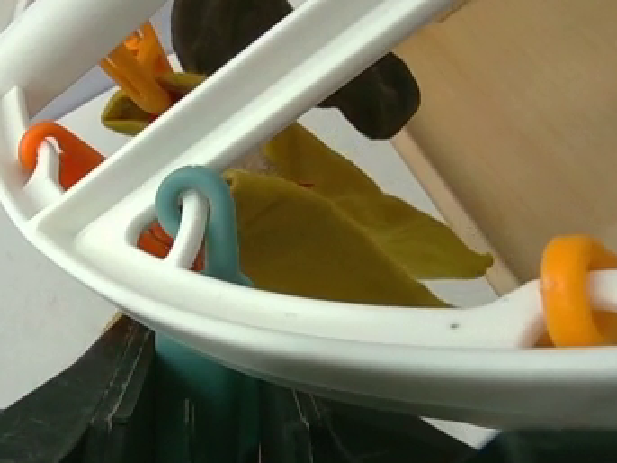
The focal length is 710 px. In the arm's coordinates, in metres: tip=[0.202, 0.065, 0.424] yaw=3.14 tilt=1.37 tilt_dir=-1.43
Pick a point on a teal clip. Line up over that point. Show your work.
Teal clip: at (205, 402)
Spot straight below the gripper: (198, 313)
Gap right in the image ~ 0.019 m
Gap up in the image ~ -0.025 m
Image right, in the arm's axes = (cos(yaw), sin(yaw)) = (cos(3.14), sin(3.14)) = (-1.000, 0.002)
Image up, in the arm's axes = (-sin(yaw), cos(yaw)) = (-0.002, -1.000)
Move = gap right * image right + gap up * image up = 0.019 * (-1.000, 0.002) + (-0.025) * (-0.002, -1.000) = (-0.019, 0.025) m
New position = tip + move = (0.202, 0.065) + (-0.019, 0.025) = (0.183, 0.090) m
Distance to move = sqrt((-0.019)**2 + 0.025**2) = 0.031 m
Lined up to begin with (within 0.02 m)? 0.031 >= 0.02, so no
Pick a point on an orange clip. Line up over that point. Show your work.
Orange clip: at (572, 325)
Spot straight below the gripper: (198, 313)
Gap right in the image ~ 0.075 m
Gap up in the image ~ -0.029 m
Image right, in the arm's axes = (cos(yaw), sin(yaw)) = (cos(3.14), sin(3.14)) = (-1.000, 0.002)
Image up, in the arm's axes = (-sin(yaw), cos(yaw)) = (-0.002, -1.000)
Move = gap right * image right + gap up * image up = 0.075 * (-1.000, 0.002) + (-0.029) * (-0.002, -1.000) = (-0.075, 0.029) m
New position = tip + move = (0.202, 0.065) + (-0.075, 0.029) = (0.127, 0.094) m
Distance to move = sqrt((-0.075)**2 + 0.029**2) = 0.080 m
Lined up to begin with (within 0.02 m)? 0.080 >= 0.02, so no
